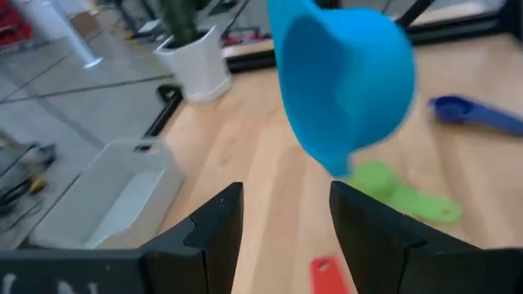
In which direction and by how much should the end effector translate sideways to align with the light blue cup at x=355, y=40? right 2.3 centimeters
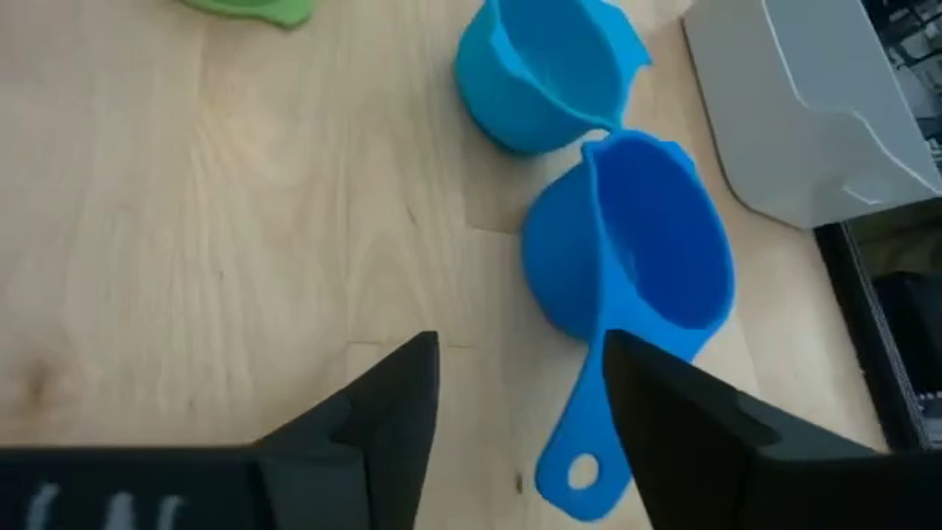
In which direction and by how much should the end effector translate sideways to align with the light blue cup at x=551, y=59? right 2.4 centimeters
